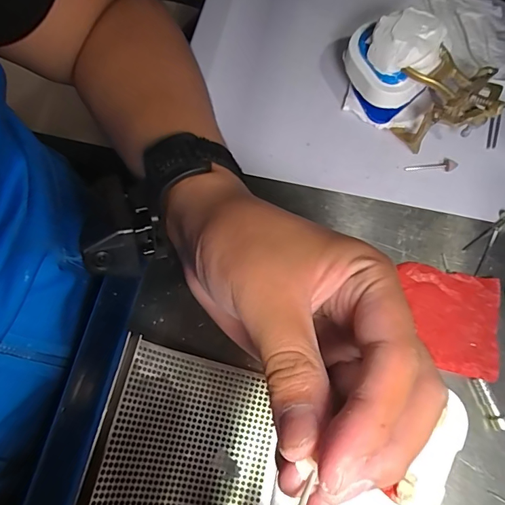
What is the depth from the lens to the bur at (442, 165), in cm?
33.5
